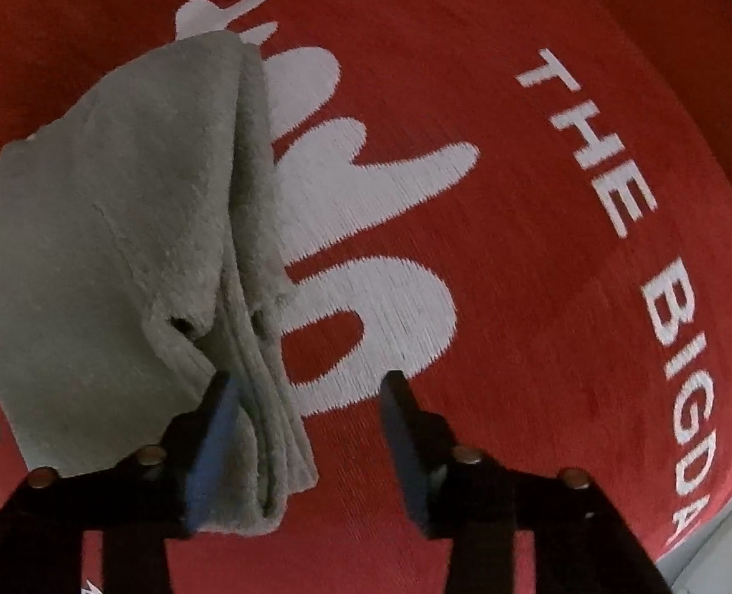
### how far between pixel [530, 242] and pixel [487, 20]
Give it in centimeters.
13.2 cm.

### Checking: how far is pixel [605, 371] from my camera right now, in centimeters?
14.1 cm.

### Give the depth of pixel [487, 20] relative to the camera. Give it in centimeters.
16.9 cm.

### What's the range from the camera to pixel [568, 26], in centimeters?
16.2 cm.

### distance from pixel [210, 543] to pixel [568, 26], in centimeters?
36.0 cm.

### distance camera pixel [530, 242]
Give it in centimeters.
15.2 cm.

